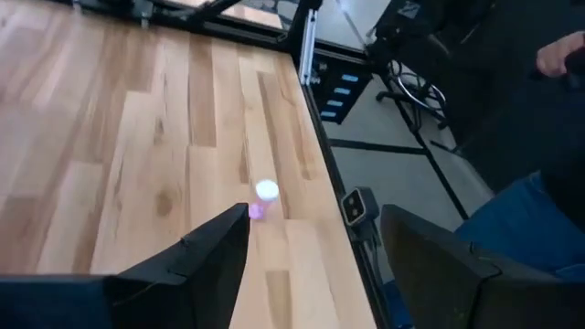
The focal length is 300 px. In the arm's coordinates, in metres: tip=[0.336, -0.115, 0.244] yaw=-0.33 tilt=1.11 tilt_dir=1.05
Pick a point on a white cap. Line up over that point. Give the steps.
White cap: at (267, 187)
Going straight down, the gripper lands: below the picture
Offset right in the picture ≈ 0.025 m
Offset up in the picture ≈ 0.164 m
Picture right, in the arm's axes = (cos(yaw), sin(yaw)) = (cos(-0.33), sin(-0.33)) = (0.946, -0.324)
Picture up, in the arm's axes = (-sin(yaw), cos(yaw)) = (0.324, 0.946)
Move = offset right · picture right + offset up · picture up = 0.025 · (0.946, -0.324) + 0.164 · (0.324, 0.946) = (0.077, 0.147) m
New position = tip + move = (0.336, -0.115) + (0.077, 0.147) = (0.413, 0.032) m
Distance to move = √(0.077² + 0.147²) = 0.166 m
Lined up already (within 0.02 m)? 0.166 ≥ 0.02, so no
